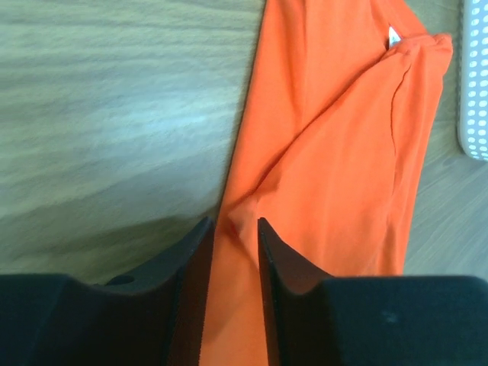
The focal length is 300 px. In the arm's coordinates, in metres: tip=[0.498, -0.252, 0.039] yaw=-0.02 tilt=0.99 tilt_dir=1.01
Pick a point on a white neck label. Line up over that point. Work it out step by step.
White neck label: pixel (393, 36)
Where the gripper would land: (213, 214)
Offset right in the picture ≈ 0.184 m
Offset up in the picture ≈ 0.138 m
Picture right, in the arm's axes = (cos(yaw), sin(yaw)) = (cos(-0.02), sin(-0.02)) = (1.000, -0.020)
Picture up, in the arm's axes = (-sin(yaw), cos(yaw)) = (0.020, 1.000)
Move = offset right × picture right + offset up × picture up = 0.184 × (1.000, -0.020) + 0.138 × (0.020, 1.000) = (0.187, 0.134) m
Goal = tip + move = (0.498, -0.252) + (0.187, 0.134) = (0.685, -0.118) m
Distance to move = √(0.187² + 0.134²) = 0.230 m
Lined up already (within 0.02 m)? 0.230 ≥ 0.02, so no
